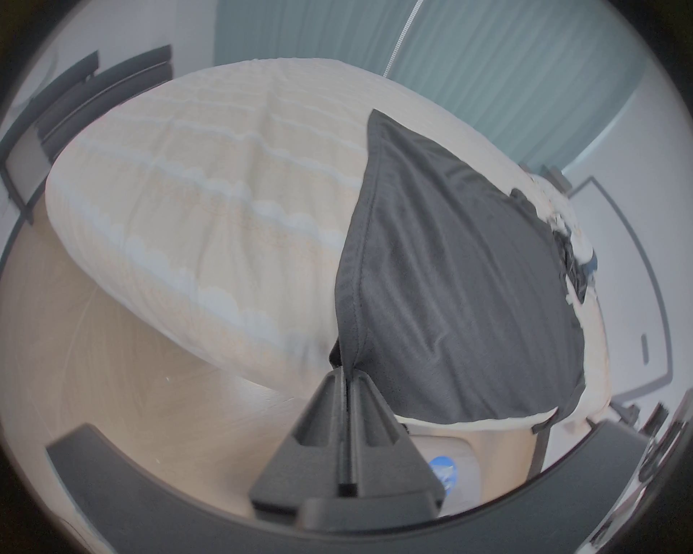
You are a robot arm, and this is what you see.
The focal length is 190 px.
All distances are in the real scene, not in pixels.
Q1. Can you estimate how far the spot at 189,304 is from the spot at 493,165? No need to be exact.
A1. 805 millimeters

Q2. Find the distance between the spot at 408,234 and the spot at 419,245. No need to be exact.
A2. 14 millimeters

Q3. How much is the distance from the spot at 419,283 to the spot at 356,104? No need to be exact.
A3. 387 millimeters

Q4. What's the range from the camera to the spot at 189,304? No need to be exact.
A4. 95 millimeters

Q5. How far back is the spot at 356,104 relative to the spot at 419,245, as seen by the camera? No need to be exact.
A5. 134 millimeters

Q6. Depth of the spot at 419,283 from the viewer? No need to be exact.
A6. 145 millimeters

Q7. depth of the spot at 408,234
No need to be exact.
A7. 159 millimeters

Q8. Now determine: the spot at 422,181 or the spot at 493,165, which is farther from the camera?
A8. the spot at 493,165

